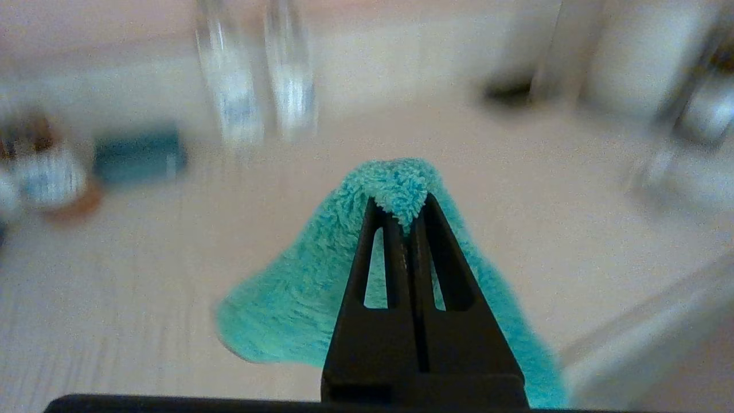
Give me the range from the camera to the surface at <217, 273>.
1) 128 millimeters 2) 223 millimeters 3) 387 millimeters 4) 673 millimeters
3)
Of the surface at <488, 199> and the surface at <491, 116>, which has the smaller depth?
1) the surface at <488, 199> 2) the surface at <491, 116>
1)
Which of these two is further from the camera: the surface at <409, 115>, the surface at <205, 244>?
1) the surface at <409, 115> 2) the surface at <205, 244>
1)
